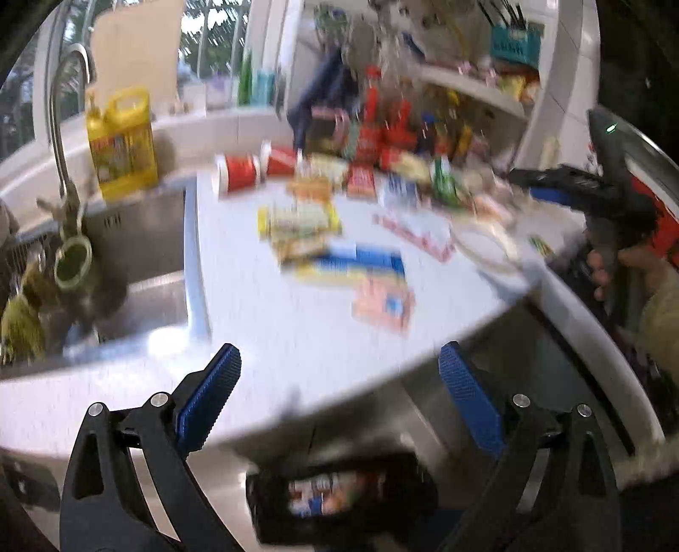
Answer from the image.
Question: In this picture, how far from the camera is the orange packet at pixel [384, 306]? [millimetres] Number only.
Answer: 280

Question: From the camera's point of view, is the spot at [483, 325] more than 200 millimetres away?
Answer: Yes

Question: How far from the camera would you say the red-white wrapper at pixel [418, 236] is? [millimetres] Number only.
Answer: 395

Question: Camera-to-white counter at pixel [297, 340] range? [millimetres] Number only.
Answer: 238

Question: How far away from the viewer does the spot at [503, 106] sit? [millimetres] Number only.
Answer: 479

